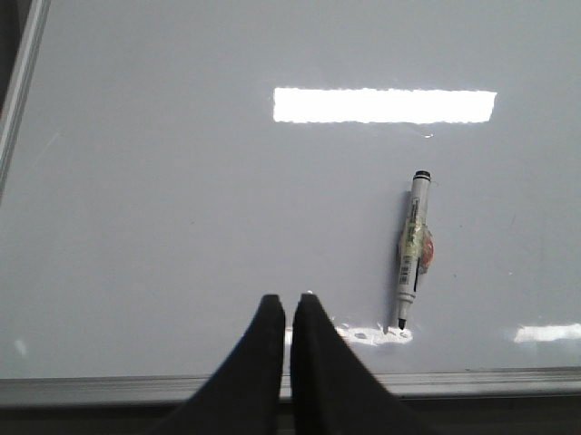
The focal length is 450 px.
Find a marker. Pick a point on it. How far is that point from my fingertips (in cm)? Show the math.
Where the fingertips would meet: pixel (289, 326), depth: about 11.6 cm
Marker: pixel (414, 230), depth: about 37.3 cm
Forward = object depth - fingertip depth = 37.3 - 11.6 = 25.7 cm
Right of the fingertips: about 10.3 cm
Down from the fingertips: about -0.7 cm
Total distance = sqrt(forward^2 + right^2 + down^2) = sqrt(25.7^2 + 10.3^2 + (-0.7)^2) = 27.7 cm
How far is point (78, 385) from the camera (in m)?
0.327
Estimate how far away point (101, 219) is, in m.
0.375
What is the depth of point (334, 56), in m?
0.468
